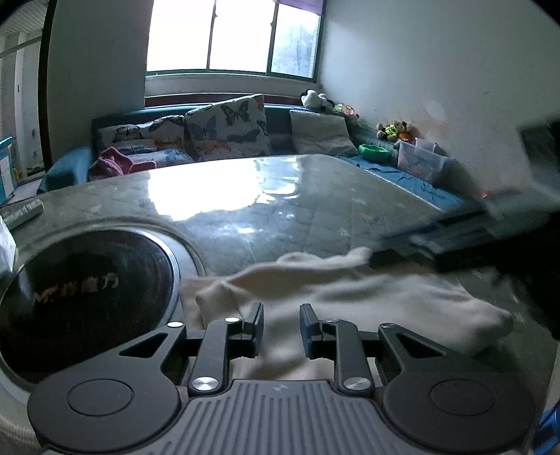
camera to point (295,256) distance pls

25 centimetres

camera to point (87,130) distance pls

125 centimetres

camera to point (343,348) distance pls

8 centimetres

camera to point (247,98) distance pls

163 centimetres

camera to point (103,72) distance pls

111 centimetres

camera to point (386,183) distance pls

54 centimetres

